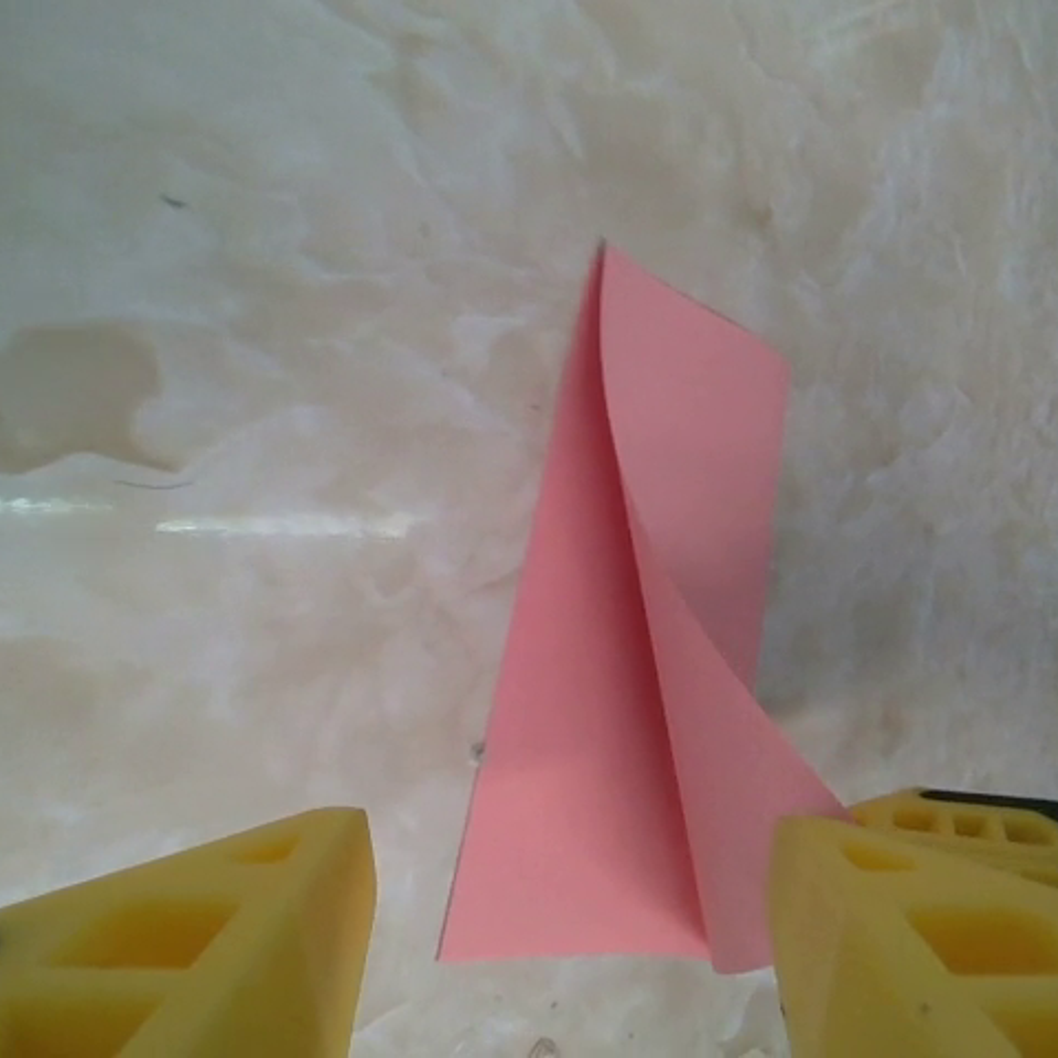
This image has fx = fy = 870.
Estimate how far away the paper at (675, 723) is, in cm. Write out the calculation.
Actual size ≈ 19.9 cm
Opposite edges: (626, 951), (758, 341)
Apparent size = √((758 − 626)² + (951 − 341)²) = 624 px
Distance from the camera = focal length × actual size ÷ apparent size = 870 × 19.9 ÷ 624 = 27.7 cm
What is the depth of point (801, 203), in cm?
30.0
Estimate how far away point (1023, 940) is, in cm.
7.0
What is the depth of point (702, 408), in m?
0.272
